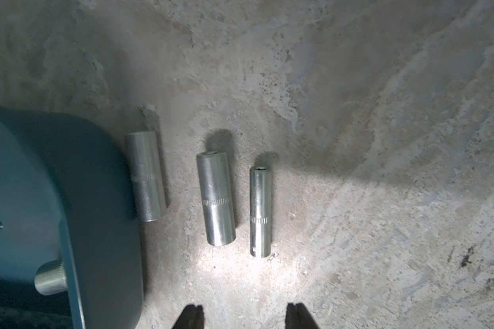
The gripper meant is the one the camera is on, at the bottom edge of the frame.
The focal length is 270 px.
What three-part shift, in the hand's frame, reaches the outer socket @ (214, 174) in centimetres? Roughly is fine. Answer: Relative to the gripper's fingertips, the outer socket @ (214, 174) is positioned 1 centimetre left, 2 centimetres up and 6 centimetres forward.
